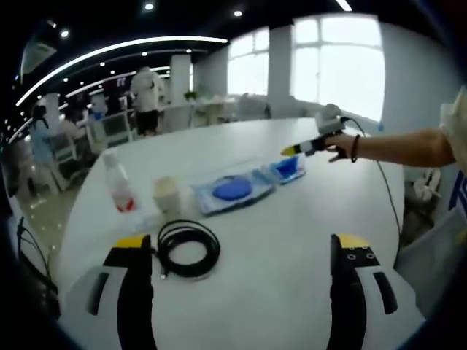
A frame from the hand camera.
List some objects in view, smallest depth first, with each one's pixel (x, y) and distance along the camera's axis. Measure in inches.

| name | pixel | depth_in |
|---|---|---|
| clear plastic bottle | [124, 198] | 8.5 |
| coiled black cable | [174, 233] | 10.2 |
| beige paper cup | [166, 195] | 10.3 |
| blue white wipes pack | [227, 193] | 14.8 |
| blue plastic packet | [287, 170] | 18.6 |
| white chair | [116, 127] | 61.6 |
| green potted plant | [190, 95] | 121.2 |

